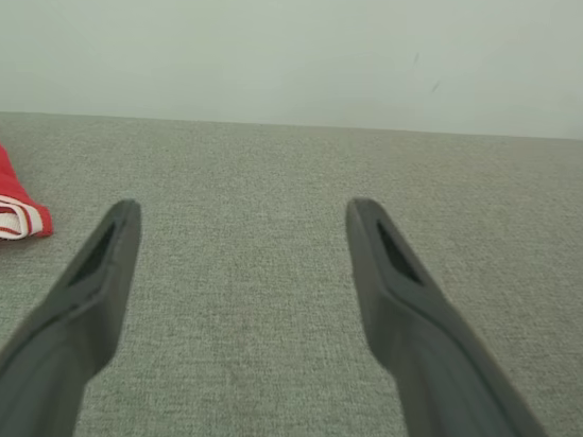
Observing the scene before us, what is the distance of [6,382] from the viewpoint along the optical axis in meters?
0.06

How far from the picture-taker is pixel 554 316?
0.27 m

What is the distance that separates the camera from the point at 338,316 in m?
0.25

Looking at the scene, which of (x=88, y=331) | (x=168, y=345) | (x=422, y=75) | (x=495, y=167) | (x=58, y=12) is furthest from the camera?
(x=422, y=75)

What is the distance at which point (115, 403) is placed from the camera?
20.0cm

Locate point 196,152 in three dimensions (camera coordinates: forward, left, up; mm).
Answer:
(369, 69, 48)

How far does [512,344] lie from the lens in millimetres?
252

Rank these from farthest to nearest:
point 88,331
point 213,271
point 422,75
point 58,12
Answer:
point 422,75 > point 58,12 > point 213,271 > point 88,331

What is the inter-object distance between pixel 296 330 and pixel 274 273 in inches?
1.43

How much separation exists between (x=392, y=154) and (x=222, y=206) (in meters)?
0.16

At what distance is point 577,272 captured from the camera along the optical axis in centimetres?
30.2

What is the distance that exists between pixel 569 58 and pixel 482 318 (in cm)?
49.5

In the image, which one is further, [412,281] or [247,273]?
[247,273]

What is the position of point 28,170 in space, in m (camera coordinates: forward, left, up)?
(0.323, 0.172, 0.031)

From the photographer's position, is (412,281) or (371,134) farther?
(371,134)

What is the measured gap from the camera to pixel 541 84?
2.105 feet

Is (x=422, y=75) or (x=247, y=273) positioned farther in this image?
(x=422, y=75)

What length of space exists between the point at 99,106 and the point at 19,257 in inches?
14.10

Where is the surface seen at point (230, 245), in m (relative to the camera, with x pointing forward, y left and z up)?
(0.280, 0.033, -0.014)

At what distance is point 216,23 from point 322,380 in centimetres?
43.4

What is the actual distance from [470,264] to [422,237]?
0.03m

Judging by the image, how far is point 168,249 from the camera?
271 mm

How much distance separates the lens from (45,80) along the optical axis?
21.44 inches
